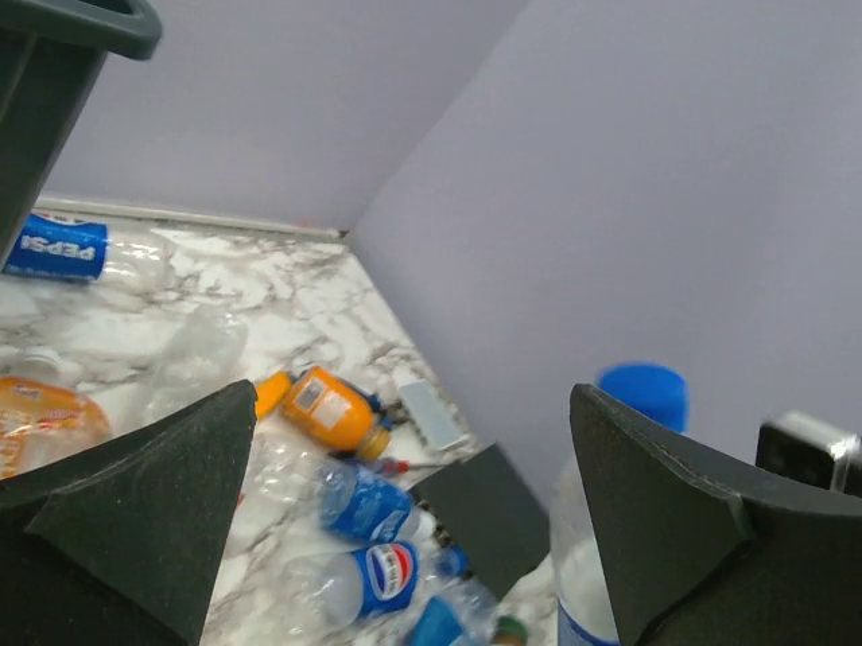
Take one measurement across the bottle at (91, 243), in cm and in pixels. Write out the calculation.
Physical size ≈ 5.7 cm
Edges: (86, 281), (95, 222)
Size in the image = √((95 - 86)² + (281 - 222)²) = 60 px
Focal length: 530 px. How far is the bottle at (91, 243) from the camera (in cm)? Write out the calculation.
Depth = focal length · physical size / size in the image = 530 · 5.7 / 60 = 50.4 cm
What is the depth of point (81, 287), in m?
0.521
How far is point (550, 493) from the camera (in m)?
0.781
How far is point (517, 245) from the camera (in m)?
0.782
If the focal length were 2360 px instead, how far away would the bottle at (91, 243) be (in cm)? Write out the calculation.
Depth = focal length · physical size / size in the image = 2360 · 5.7 / 60 = 224.2 cm
